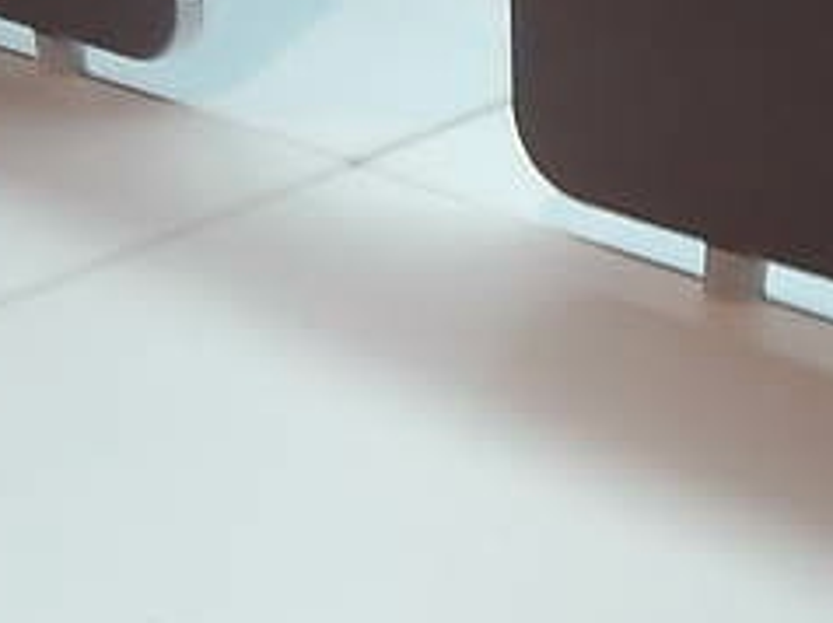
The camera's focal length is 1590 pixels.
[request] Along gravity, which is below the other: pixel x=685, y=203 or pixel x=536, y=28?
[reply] Pixel x=685, y=203.
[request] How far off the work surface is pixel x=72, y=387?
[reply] About 0.0 cm.
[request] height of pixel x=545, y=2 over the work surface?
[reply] About 9.5 cm.
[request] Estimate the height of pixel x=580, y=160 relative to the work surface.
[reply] About 3.9 cm.
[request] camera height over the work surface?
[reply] About 25.6 cm.
